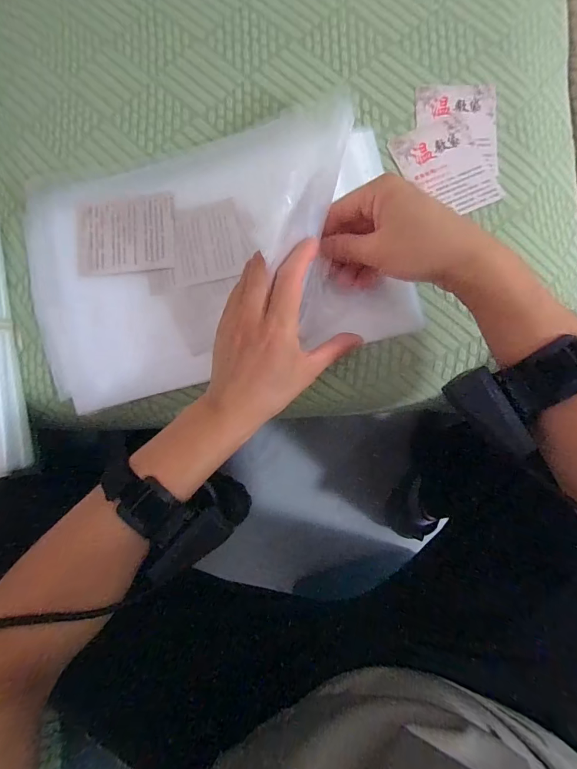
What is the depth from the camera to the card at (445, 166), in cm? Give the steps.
Opposite edges: (416, 127), (480, 209)
True span across the view ≈ 10.1 cm
Span in pixels = sqrt((480 - 416)^2 + (209 - 127)^2) = 104 px
Focal length ≈ 390 px
Depth = focal length * true span / span in pixels = 390 * 10.1 / 104 = 37.9 cm
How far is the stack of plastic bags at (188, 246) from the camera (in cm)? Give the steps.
Opposite edges: (27, 264), (382, 168)
True span across the view ≈ 36.1 cm
Span in pixels = sqrt((382 - 27)^2 + (264 - 168)^2) = 368 px
Depth = focal length * true span / span in pixels = 390 * 36.1 / 368 = 38.3 cm
